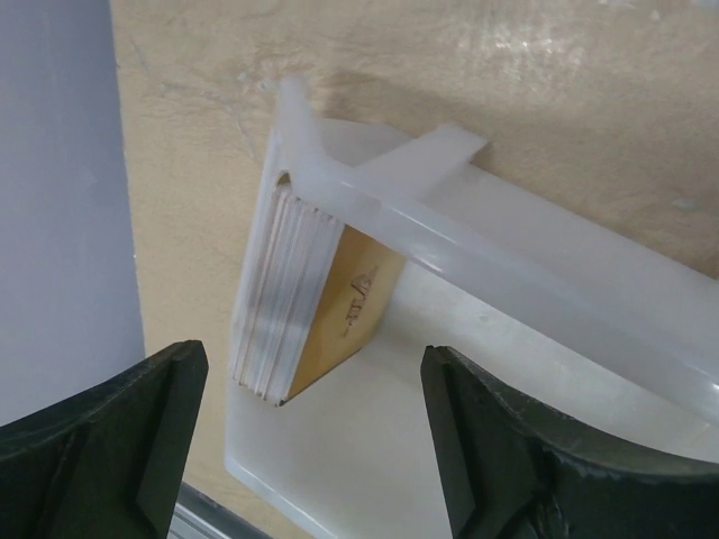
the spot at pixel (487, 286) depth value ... 10 cm.
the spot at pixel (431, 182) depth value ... 12 cm.
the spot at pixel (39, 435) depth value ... 7 cm.
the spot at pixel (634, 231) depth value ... 15 cm.
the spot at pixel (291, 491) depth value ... 16 cm.
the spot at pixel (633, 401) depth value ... 17 cm.
